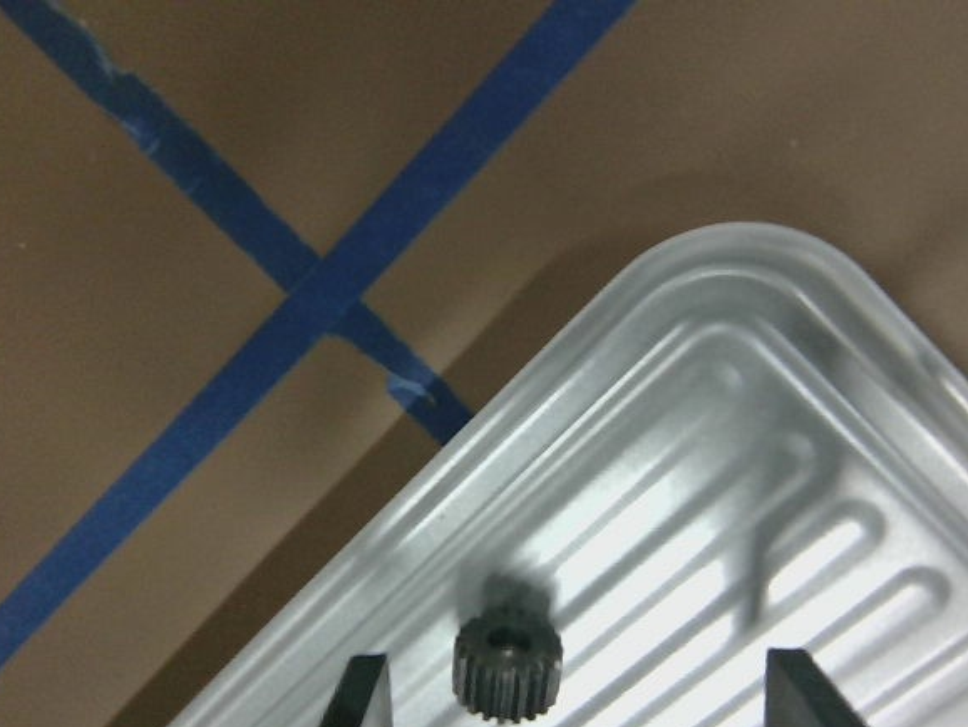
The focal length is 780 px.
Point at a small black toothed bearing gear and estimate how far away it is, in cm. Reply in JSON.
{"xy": [508, 649], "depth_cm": 15.5}
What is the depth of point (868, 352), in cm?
13.7
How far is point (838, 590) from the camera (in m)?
0.156
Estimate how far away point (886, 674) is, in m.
0.160
